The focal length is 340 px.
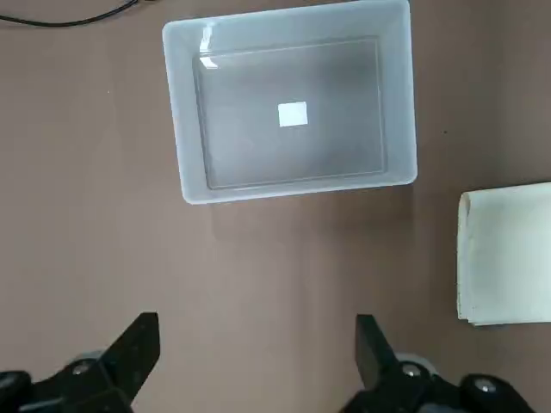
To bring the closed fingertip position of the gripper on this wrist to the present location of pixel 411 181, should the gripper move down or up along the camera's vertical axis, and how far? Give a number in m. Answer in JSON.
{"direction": "up", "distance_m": 0.091}

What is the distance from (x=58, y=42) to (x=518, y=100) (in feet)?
2.46

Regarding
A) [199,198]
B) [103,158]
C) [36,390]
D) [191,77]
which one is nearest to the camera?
[36,390]

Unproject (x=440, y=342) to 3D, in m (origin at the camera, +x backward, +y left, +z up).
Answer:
(-0.588, -0.290, -0.234)

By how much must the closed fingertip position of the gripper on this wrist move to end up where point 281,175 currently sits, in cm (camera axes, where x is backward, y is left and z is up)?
(-40.5, -1.7, 11.0)

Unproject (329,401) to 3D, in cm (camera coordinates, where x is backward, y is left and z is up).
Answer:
(-60.6, -9.6, -34.8)

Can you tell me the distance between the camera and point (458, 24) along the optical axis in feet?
1.72

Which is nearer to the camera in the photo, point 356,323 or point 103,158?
point 356,323

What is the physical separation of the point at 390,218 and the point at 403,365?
0.49 meters

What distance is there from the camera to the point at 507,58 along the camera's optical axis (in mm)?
527

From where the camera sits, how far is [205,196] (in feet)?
1.64

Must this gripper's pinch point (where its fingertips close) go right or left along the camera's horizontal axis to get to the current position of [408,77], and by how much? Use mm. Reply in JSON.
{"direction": "right", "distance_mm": 183}

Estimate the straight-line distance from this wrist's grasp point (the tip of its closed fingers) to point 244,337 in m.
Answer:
0.47

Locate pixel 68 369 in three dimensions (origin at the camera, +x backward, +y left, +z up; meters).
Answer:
(-0.095, 0.060, -0.046)

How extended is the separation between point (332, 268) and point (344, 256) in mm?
28

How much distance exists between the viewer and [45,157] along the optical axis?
1.842 ft

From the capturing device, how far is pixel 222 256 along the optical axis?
0.58m

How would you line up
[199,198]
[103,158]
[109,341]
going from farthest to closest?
[109,341]
[103,158]
[199,198]

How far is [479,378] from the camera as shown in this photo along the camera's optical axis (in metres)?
0.09

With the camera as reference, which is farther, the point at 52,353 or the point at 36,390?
the point at 52,353

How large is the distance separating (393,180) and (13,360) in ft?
2.41

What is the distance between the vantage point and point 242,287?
1.912ft

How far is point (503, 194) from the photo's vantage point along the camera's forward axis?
21.25 inches

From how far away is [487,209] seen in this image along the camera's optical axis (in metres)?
0.54

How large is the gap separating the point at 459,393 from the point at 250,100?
1.699 ft

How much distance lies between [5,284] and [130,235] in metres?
0.25

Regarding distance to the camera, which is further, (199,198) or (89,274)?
(89,274)
